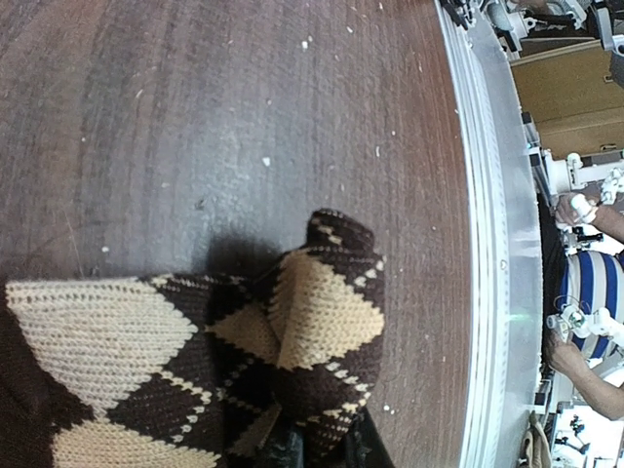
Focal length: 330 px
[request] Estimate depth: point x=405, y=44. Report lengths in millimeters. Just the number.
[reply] 199
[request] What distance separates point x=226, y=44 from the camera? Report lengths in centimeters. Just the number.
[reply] 9.3
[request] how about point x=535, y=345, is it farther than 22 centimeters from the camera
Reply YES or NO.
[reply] YES
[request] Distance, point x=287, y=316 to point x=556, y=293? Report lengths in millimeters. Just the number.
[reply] 910
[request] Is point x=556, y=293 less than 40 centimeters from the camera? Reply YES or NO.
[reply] NO
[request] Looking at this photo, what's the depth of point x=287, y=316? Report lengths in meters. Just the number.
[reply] 0.078
